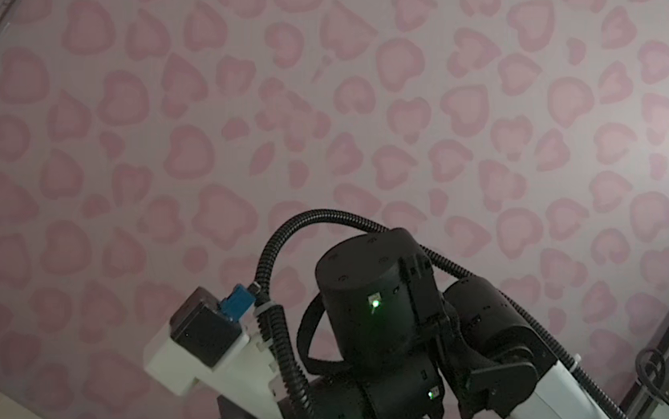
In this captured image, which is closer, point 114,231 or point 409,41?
point 409,41

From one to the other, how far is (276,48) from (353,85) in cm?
11.6

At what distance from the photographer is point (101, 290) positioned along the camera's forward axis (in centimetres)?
84.0

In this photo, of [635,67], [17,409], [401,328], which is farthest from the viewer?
[17,409]

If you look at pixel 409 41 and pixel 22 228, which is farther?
pixel 22 228

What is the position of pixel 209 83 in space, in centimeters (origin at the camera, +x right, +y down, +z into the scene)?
(-16.6, -16.7, 77.7)

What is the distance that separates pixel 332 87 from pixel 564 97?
339 mm

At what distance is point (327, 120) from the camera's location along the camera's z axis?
0.773m

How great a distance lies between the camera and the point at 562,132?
742mm

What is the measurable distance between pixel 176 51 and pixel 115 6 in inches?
3.71

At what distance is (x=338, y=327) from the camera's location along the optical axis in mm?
358

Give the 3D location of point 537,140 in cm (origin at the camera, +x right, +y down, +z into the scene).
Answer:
(30.0, -9.4, 74.8)

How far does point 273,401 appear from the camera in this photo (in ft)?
1.159

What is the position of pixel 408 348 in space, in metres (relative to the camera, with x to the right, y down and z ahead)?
(0.052, 0.084, 0.364)

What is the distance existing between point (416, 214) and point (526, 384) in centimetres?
43.7

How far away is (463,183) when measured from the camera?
0.770 metres

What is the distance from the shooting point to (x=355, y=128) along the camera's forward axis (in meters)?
0.771

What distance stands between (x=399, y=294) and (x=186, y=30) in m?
0.558

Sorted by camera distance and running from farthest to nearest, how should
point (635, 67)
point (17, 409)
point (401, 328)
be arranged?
point (17, 409) → point (635, 67) → point (401, 328)

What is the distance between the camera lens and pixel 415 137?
2.513 ft

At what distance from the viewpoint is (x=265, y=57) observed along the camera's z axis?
30.07 inches

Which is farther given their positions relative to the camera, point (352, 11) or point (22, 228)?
point (22, 228)

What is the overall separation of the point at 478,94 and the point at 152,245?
500mm
